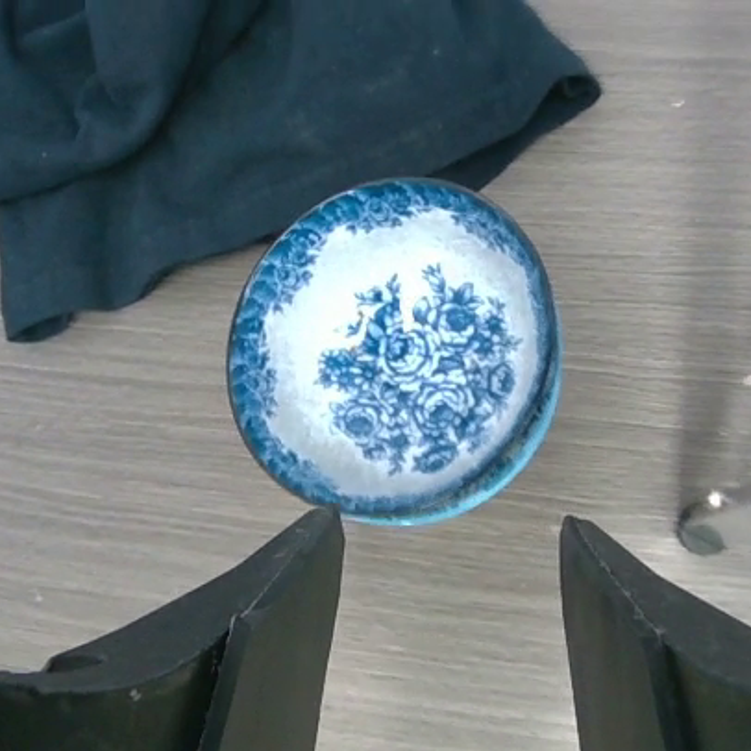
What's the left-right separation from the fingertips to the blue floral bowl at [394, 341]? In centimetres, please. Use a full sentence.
Measured left/right from the fingertips, the blue floral bowl sits 2.1 centimeters left.
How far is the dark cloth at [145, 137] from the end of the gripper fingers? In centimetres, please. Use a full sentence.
Measured from the fingertips, the dark cloth is 29.6 centimeters away.
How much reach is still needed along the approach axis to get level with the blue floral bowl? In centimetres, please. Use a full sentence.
The forward distance from the fingertips along the gripper's axis to the blue floral bowl is 11.3 centimeters.
